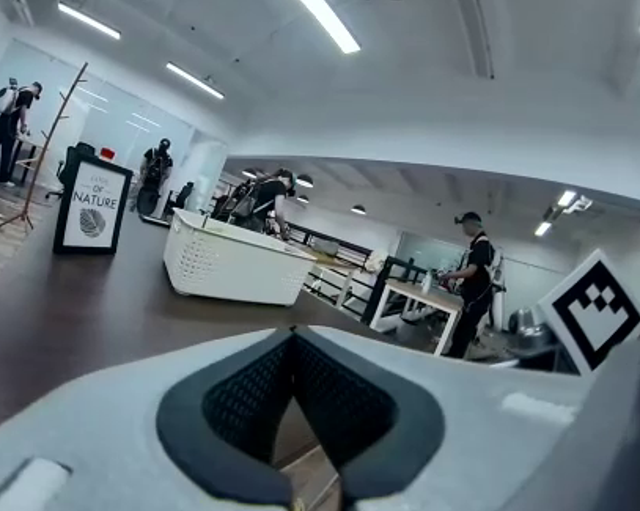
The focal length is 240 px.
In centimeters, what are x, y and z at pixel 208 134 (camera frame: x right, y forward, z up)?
(-249.9, 450.3, 266.8)

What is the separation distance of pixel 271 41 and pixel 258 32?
25.6 cm

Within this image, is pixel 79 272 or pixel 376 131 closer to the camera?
pixel 79 272

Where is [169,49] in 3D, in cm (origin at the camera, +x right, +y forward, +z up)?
(-303.0, 309.9, 407.8)

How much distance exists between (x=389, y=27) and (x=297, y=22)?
4.230ft

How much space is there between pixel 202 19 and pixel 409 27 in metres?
3.299

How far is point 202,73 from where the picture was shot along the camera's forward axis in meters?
3.632

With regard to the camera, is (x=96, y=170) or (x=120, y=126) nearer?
(x=96, y=170)

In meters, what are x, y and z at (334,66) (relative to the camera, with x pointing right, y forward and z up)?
(0.294, 3.070, 2.986)

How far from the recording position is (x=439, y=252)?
5.154m

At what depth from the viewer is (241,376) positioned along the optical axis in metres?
0.077

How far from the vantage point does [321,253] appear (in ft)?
9.553

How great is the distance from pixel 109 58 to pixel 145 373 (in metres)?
5.868

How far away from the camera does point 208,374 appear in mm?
70

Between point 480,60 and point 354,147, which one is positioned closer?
point 480,60

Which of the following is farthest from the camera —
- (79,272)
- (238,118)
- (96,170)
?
(238,118)

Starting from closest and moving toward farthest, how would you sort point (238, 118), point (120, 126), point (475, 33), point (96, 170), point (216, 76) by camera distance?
point (96, 170) → point (475, 33) → point (120, 126) → point (216, 76) → point (238, 118)

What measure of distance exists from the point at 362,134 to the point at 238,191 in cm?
211.6

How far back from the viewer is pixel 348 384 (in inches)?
3.13

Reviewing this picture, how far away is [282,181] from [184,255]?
2.002 m

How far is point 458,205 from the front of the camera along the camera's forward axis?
182.37 inches

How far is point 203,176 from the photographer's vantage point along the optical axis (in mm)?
4787

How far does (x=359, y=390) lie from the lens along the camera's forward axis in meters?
0.075
